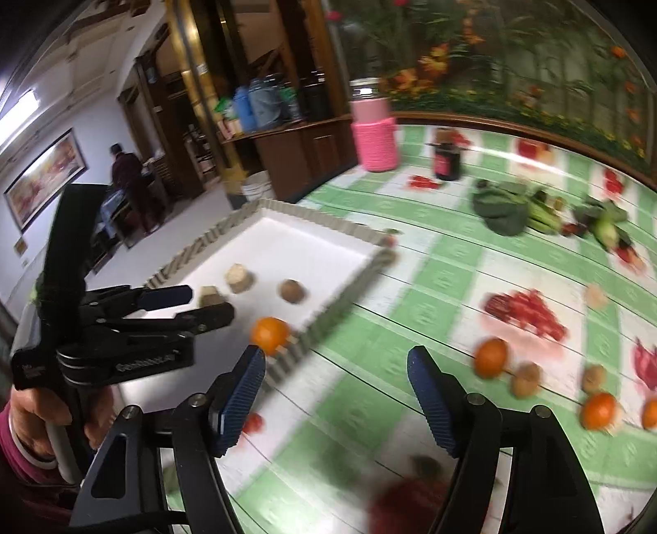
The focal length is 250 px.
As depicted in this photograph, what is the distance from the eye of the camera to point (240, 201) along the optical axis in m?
2.255

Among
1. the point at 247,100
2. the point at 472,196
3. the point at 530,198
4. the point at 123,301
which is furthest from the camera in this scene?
the point at 247,100

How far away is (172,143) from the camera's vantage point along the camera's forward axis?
2782mm

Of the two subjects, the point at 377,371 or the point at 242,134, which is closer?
the point at 377,371

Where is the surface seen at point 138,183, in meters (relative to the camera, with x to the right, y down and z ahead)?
(-2.519, -1.146, 2.527)

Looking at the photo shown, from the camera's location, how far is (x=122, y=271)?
88.97 inches

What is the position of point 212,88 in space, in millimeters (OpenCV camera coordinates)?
(-910, -1412, 1462)

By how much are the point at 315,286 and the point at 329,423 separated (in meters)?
0.138

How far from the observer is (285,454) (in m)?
0.142

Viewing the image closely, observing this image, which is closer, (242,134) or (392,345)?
(392,345)

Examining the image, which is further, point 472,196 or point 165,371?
point 472,196

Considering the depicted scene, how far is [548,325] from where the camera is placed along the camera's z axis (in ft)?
0.527

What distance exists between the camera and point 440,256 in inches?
10.13

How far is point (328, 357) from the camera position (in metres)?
0.198

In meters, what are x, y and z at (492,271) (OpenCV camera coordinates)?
(0.170, 0.002, 0.224)

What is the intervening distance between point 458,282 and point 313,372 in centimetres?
16.1

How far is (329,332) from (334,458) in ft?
0.359

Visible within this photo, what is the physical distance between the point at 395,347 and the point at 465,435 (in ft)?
0.453

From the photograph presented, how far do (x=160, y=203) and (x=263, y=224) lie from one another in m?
3.779

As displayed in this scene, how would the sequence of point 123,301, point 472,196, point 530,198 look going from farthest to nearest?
point 472,196 → point 530,198 → point 123,301

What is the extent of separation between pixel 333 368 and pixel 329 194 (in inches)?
12.21

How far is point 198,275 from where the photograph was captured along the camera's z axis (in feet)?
1.018

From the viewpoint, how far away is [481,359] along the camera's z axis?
5.70 inches
